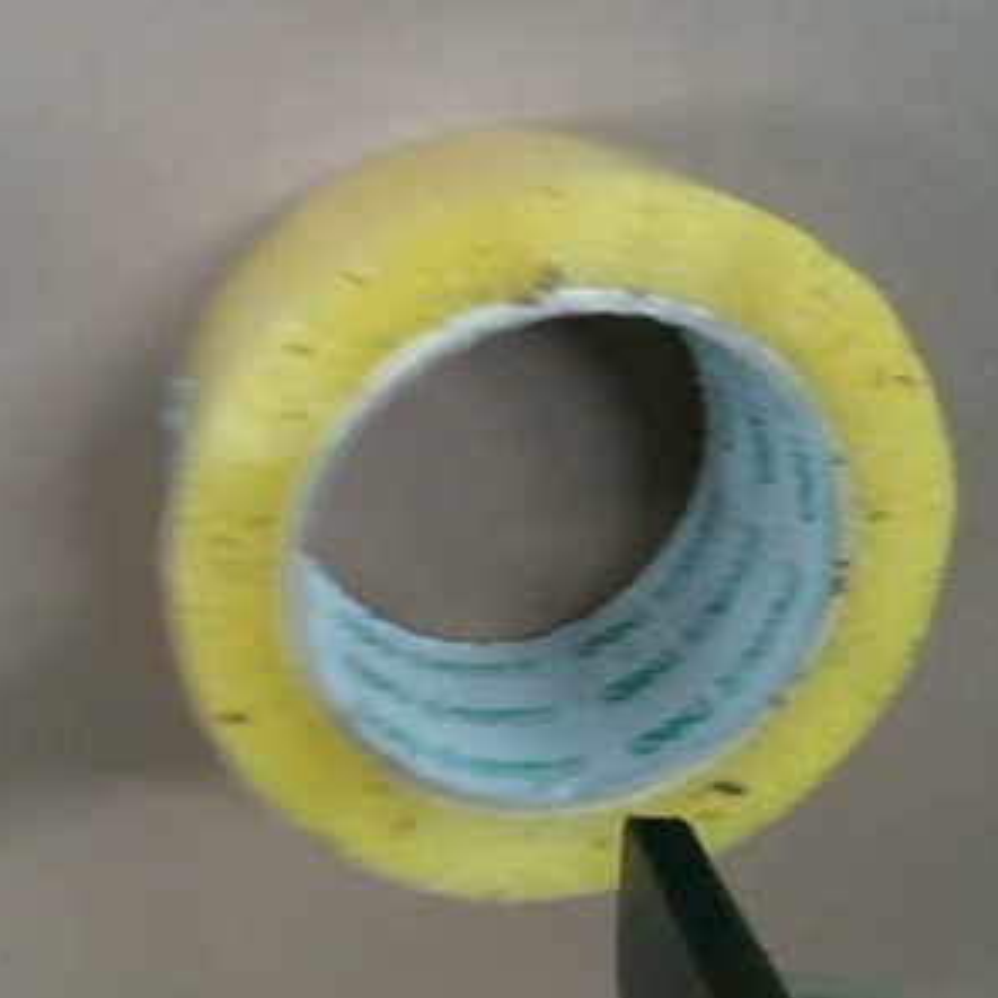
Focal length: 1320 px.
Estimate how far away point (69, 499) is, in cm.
21.8
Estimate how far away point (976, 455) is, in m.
0.23
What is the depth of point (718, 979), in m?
0.12
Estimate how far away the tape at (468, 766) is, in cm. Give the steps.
Physical span ≈ 10.8 cm
Edges: (403, 877), (682, 180)
Apparent span = √((682 - 403)² + (877 - 180)²) = 751 px
Depth = focal length · physical span / apparent span = 1320 · 10.8 / 751 = 19.0 cm
